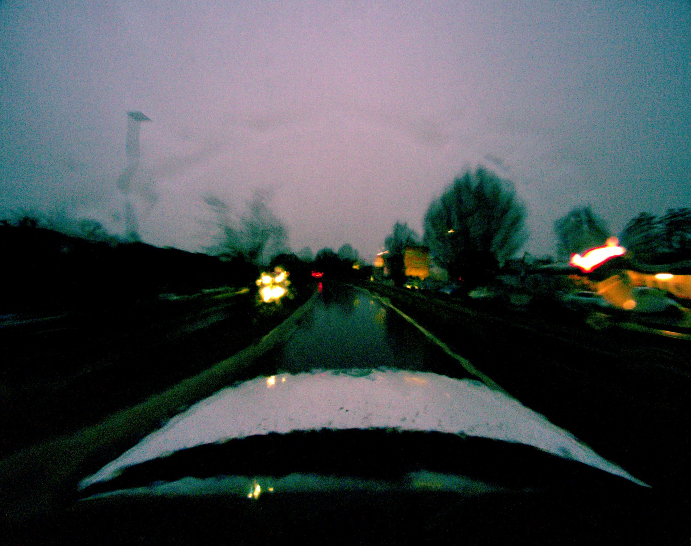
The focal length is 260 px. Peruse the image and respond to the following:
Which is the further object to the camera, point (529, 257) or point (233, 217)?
point (529, 257)

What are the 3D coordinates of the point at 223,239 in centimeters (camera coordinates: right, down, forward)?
(-352, -88, 718)

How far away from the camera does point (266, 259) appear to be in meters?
7.82

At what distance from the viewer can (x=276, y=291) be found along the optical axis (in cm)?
776

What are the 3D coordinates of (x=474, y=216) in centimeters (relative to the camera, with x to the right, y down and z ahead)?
(565, -247, 1177)

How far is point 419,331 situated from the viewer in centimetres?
687

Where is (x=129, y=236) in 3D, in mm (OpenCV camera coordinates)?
(-9378, -1460, 10976)

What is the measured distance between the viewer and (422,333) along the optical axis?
6747mm

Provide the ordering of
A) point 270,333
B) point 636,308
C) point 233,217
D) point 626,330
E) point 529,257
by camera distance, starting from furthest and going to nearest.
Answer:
point 529,257
point 636,308
point 626,330
point 233,217
point 270,333

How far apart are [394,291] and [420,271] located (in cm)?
195

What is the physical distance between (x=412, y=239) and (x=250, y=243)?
19919 millimetres

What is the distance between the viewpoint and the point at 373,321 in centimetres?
2224

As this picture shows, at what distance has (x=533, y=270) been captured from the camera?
47.2 meters

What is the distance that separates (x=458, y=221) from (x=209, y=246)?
11.2 metres

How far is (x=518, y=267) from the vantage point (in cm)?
5373

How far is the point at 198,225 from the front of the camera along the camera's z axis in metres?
6.74

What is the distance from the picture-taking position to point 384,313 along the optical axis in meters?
22.3

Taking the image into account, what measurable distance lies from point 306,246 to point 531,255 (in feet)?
180

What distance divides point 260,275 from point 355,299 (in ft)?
85.6

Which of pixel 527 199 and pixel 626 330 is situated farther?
pixel 626 330

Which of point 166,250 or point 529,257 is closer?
point 166,250

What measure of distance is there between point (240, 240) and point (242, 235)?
65cm

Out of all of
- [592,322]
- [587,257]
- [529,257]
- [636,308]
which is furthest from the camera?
[529,257]
